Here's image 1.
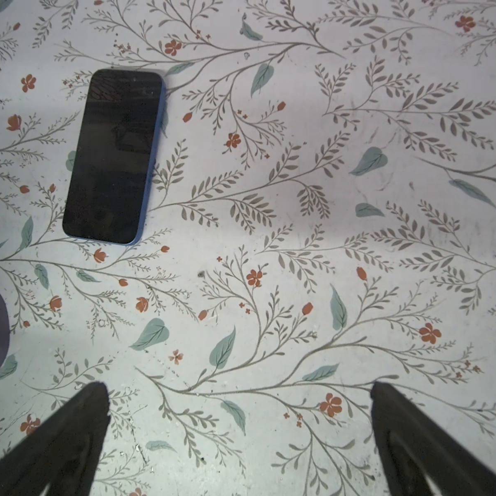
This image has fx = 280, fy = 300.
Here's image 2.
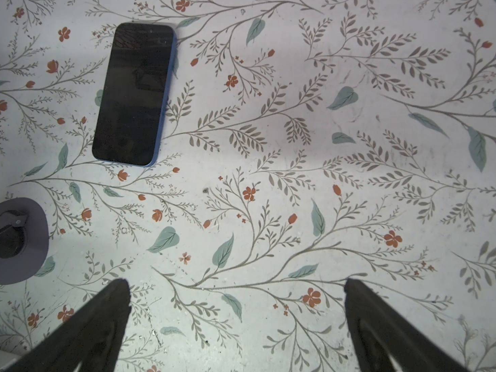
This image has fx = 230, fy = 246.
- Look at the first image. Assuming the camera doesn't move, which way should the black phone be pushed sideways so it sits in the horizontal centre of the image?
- right
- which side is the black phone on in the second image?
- left
